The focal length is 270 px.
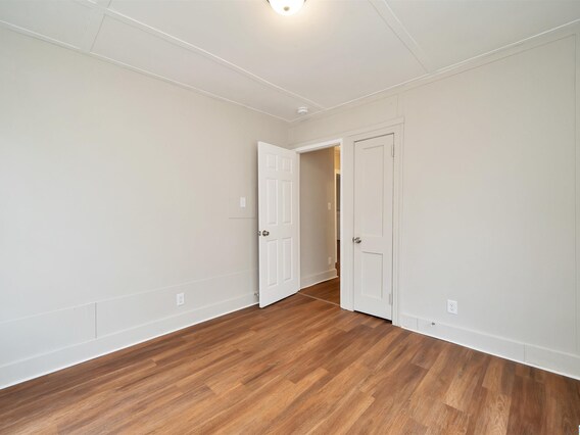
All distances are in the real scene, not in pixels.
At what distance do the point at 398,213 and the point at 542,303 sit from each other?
4.32 ft

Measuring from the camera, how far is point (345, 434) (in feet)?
4.97

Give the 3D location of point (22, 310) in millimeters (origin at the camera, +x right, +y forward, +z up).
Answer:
(-2023, 1919, -707)

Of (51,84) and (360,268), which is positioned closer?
(51,84)

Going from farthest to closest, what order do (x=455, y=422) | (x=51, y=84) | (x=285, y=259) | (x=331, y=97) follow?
(x=285, y=259), (x=331, y=97), (x=51, y=84), (x=455, y=422)

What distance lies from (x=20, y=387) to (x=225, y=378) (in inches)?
57.9

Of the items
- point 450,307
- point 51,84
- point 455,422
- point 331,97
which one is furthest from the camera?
point 331,97

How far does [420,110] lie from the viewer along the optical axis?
2784mm

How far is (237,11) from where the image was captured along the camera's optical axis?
1.77m

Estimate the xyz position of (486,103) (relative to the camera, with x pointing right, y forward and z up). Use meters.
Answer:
(1.71, 2.42, 1.00)

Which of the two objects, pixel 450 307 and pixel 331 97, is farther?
pixel 331 97

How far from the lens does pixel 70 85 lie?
83.3 inches

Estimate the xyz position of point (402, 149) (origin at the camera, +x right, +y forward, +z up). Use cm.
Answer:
(119, 290, 72)

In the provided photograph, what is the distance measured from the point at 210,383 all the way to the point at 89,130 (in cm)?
230

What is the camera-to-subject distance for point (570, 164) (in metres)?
2.10

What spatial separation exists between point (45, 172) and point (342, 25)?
2520 mm

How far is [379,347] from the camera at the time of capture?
2488 mm

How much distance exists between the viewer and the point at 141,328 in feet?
8.27

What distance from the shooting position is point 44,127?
2.00m

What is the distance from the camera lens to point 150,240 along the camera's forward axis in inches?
102

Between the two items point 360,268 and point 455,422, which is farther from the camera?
point 360,268

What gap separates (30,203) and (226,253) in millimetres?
1863

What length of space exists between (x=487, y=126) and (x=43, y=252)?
3.84 meters
